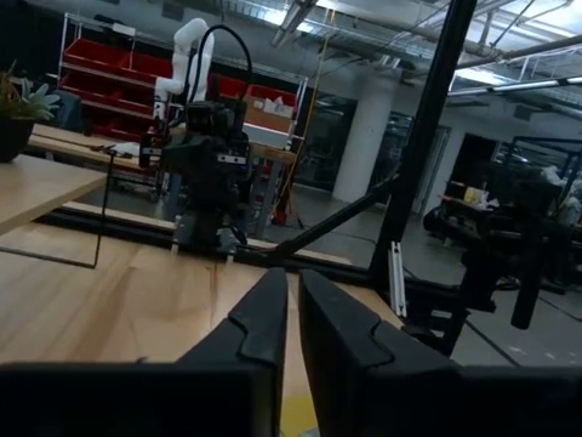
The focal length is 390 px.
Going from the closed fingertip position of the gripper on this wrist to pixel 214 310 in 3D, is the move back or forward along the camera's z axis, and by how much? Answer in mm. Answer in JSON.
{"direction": "forward", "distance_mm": 460}

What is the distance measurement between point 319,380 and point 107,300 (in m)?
0.500

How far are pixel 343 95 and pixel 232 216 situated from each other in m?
4.517

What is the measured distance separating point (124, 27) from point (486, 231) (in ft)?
14.453

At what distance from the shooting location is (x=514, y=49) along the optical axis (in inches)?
178.05

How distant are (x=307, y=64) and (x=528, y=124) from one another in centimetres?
279.7

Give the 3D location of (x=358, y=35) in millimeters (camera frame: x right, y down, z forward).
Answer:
(803, -2205, 4832)

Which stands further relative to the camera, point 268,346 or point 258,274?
point 258,274

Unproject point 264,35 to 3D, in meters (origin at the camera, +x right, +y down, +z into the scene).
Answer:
(-0.322, -2.194, 4.727)

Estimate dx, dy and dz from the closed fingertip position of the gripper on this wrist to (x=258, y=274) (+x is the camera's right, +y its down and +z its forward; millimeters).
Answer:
(-65, 90, 653)

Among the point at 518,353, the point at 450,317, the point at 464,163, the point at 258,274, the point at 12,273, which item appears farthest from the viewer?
the point at 464,163

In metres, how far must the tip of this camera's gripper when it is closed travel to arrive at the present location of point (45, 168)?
0.508

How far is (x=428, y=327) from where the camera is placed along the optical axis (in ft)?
2.766

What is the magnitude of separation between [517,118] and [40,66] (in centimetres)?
539.7

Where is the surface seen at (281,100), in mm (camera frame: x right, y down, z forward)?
(-83, -988, 3303)

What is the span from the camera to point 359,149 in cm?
505.3

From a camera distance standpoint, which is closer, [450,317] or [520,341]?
[450,317]

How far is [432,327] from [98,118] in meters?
3.555

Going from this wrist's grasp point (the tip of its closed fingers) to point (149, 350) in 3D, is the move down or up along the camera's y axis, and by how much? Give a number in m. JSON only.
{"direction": "down", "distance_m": 0.130}

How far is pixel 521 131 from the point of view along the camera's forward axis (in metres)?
5.045

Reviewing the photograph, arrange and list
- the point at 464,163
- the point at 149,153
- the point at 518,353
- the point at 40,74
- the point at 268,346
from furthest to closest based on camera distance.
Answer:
the point at 464,163
the point at 40,74
the point at 518,353
the point at 149,153
the point at 268,346

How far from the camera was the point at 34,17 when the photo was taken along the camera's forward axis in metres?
3.631

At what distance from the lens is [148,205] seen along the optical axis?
3223 millimetres

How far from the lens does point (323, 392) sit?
0.270 ft

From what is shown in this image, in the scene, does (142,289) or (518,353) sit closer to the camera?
(142,289)

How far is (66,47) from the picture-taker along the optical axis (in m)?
3.648

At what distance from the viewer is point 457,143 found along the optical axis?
5055mm
